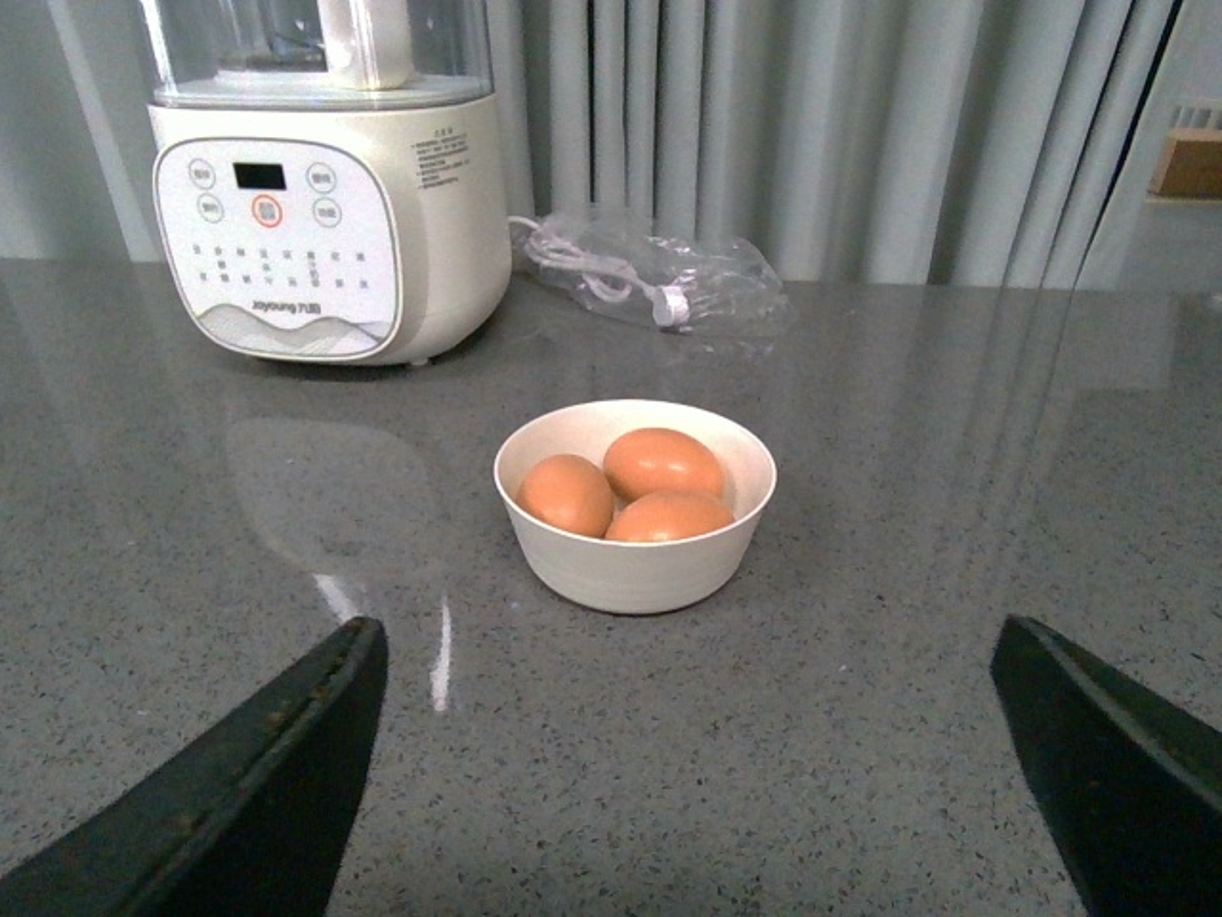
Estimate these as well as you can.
**Question:** With sorted(objs, key=lambda o: -o.x), would the white countertop kitchen appliance at 329,191 appear before or after a detection at the image's centre column?
**Answer:** after

**Question:** If someone named the wrong side of the egg at 663,514 for the white countertop kitchen appliance at 329,191 from the camera's view, which side would the error say: left or right?
**Answer:** right

